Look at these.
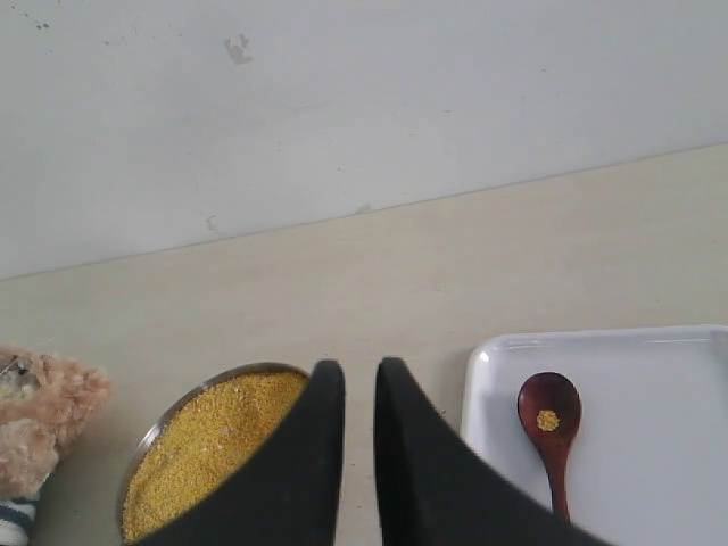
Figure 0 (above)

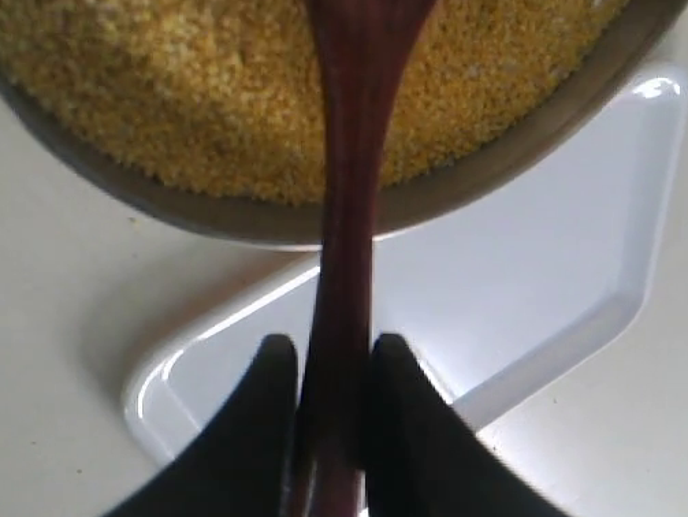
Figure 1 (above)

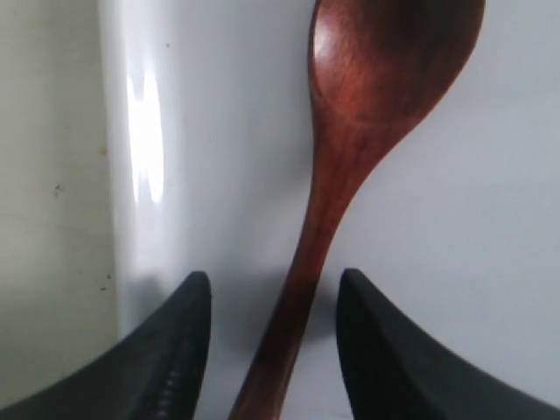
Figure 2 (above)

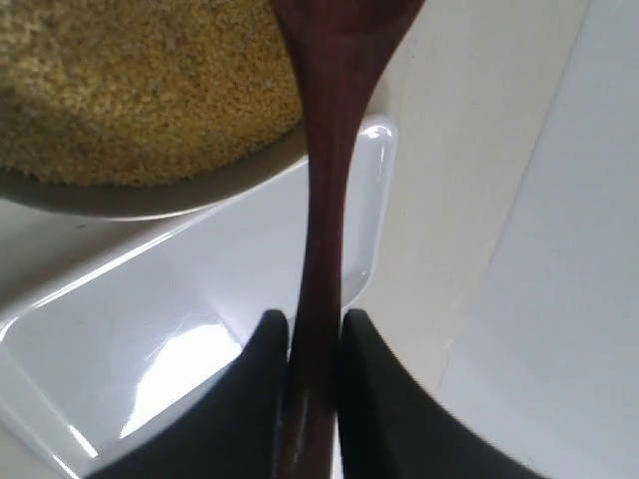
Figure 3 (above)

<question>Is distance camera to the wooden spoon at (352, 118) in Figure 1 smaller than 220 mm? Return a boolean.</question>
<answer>true</answer>
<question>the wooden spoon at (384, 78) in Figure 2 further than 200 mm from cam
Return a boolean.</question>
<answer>false</answer>
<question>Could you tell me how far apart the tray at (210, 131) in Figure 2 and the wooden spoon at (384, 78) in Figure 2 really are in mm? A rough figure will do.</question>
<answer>It's about 53 mm.</answer>
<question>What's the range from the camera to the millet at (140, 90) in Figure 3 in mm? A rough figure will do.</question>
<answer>124 mm from the camera.</answer>
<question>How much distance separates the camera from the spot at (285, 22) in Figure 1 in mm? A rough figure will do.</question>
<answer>Estimated at 118 mm.</answer>
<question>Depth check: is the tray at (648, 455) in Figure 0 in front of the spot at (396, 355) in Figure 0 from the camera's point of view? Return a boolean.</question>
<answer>true</answer>
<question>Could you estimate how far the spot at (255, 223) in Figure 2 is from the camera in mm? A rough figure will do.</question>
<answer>Around 132 mm.</answer>
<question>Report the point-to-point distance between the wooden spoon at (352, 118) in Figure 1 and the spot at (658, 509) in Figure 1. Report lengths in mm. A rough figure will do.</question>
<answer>Looks like 836 mm.</answer>
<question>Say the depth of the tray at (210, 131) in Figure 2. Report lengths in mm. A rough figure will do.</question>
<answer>I'd estimate 132 mm.</answer>
